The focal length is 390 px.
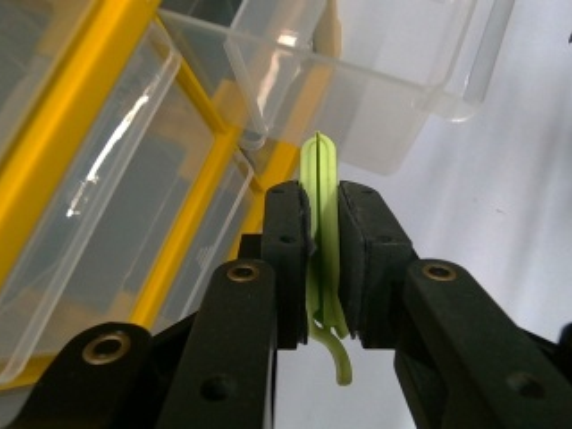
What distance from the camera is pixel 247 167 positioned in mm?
218

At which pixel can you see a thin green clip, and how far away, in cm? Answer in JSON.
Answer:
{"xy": [320, 192], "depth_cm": 9.9}

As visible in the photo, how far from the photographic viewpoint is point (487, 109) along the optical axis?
1.006ft

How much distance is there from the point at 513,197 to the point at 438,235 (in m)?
0.063

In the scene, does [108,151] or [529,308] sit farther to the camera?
[529,308]

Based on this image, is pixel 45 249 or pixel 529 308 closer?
pixel 45 249

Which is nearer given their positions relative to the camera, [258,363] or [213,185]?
[258,363]

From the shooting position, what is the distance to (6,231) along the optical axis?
0.099 m

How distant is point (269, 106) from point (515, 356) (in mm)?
128

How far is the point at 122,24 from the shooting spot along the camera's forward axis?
0.361 ft

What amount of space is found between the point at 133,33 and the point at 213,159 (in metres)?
0.087

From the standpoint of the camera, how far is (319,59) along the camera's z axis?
11.3 cm

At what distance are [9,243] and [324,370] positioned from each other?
226mm

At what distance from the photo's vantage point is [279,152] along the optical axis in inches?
11.65

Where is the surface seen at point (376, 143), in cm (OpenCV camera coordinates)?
(3.6, -2.8, 15.3)

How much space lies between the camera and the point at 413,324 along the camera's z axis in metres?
0.074

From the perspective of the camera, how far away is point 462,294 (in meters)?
0.066

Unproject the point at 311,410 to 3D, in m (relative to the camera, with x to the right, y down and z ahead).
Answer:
(0.018, 0.137, 0.270)
